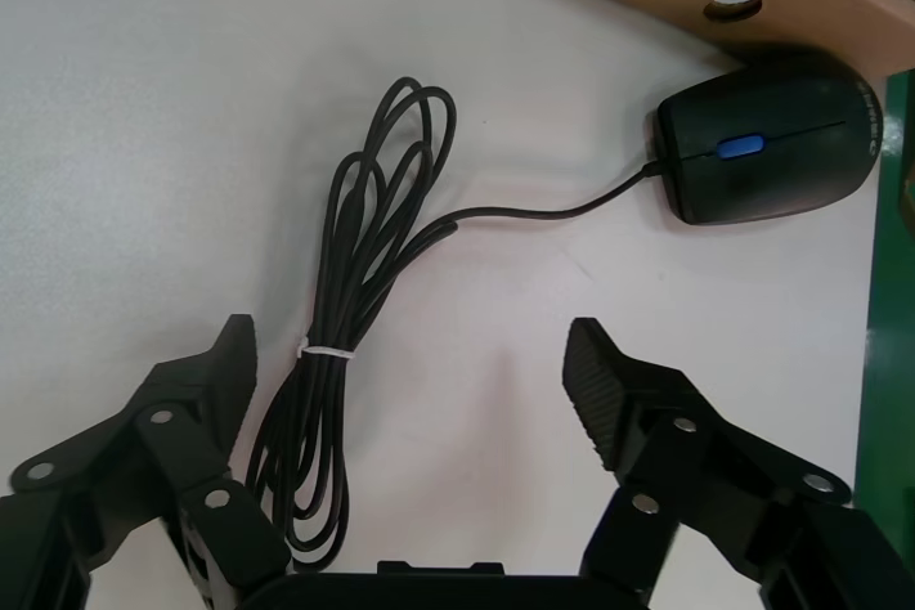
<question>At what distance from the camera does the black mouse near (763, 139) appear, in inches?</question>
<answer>7.9</answer>
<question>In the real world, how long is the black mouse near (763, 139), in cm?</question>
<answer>8.1</answer>
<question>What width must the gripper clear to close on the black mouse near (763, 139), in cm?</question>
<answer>5.6</answer>
